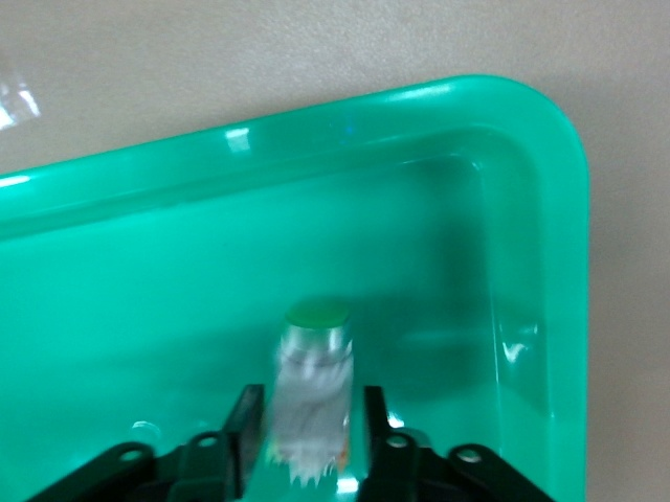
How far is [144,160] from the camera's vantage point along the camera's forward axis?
12.8 centimetres

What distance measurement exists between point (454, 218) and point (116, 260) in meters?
0.137

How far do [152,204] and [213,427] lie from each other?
113mm

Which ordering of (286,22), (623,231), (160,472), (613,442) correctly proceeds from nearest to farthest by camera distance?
(160,472) → (286,22) → (623,231) → (613,442)

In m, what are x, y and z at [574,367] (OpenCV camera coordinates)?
(0.085, 0.040, 0.144)

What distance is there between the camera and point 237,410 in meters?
0.138

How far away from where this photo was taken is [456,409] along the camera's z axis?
18.5 cm

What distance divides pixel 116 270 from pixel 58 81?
7.3 cm

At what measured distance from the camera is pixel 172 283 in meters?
0.169

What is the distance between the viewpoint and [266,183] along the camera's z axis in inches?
5.92

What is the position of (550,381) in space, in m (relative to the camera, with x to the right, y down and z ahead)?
(0.078, 0.046, 0.148)

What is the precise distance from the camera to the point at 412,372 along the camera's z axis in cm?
17.9

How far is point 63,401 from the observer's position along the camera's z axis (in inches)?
7.71

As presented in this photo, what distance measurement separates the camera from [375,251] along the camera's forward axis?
0.160m

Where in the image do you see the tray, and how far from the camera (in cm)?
(158, 261), 16.6 cm

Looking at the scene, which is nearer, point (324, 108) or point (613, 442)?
point (324, 108)

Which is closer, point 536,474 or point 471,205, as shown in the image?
point 471,205
